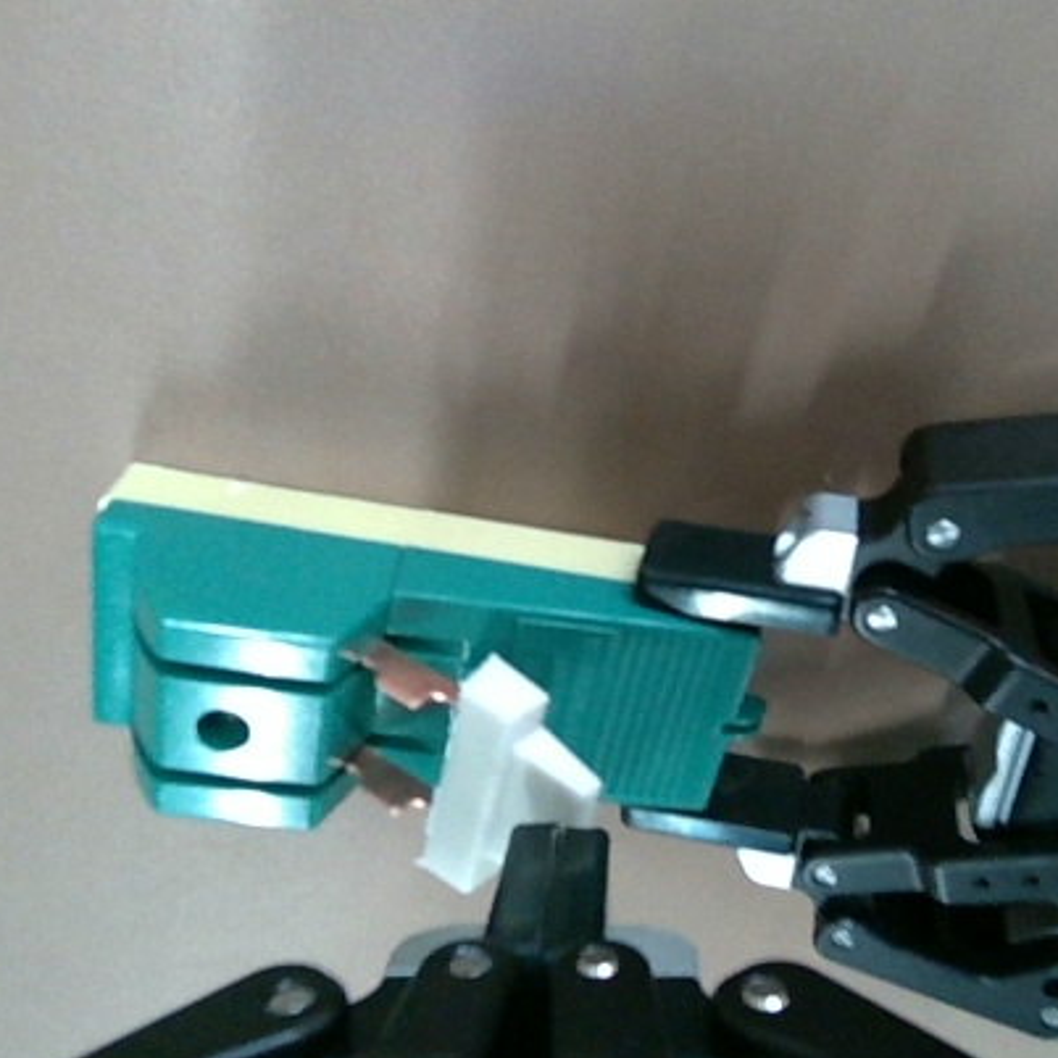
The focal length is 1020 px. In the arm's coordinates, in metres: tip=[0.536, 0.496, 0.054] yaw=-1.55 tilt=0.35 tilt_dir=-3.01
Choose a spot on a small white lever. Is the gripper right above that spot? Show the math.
Small white lever: at (482, 772)
Going straight down, the gripper lands at: (558, 760)
Error right in the image ≈ -0.011 m
Error up in the image ≈ 0.022 m
Image right, in the arm's axes = (cos(yaw), sin(yaw)) = (cos(-1.55), sin(-1.55)) = (0.021, -1.000)
Image up, in the arm's axes = (-sin(yaw), cos(yaw)) = (1.000, 0.021)
Move = error right · image right + error up · image up = -0.011 · (0.021, -1.000) + 0.022 · (1.000, 0.021) = (0.022, 0.011) m
New position = tip + move = (0.536, 0.496) + (0.022, 0.011) = (0.558, 0.507) m
Distance to move = √(0.022² + 0.011²) = 0.025 m
Lined up (within 0.02 m)? 0.025 ≥ 0.02, so no
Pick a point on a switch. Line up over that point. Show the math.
Switch: at (248, 654)
Going straight down, the gripper lands at: (558, 760)
Error right in the image ≈ -0.047 m
Error up in the image ≈ 0.039 m
Image right, in the arm's axes = (cos(yaw), sin(yaw)) = (cos(-1.55), sin(-1.55)) = (0.021, -1.000)
Image up, in the arm's axes = (-sin(yaw), cos(yaw)) = (1.000, 0.021)
Move = error right · image right + error up · image up = -0.047 · (0.021, -1.000) + 0.039 · (1.000, 0.021) = (0.038, 0.048) m
New position = tip + move = (0.536, 0.496) + (0.038, 0.048) = (0.574, 0.544) m
Distance to move = √(0.038² + 0.048²) = 0.061 m
Already lined up (within 0.02 m)? 0.061 ≥ 0.02, so no
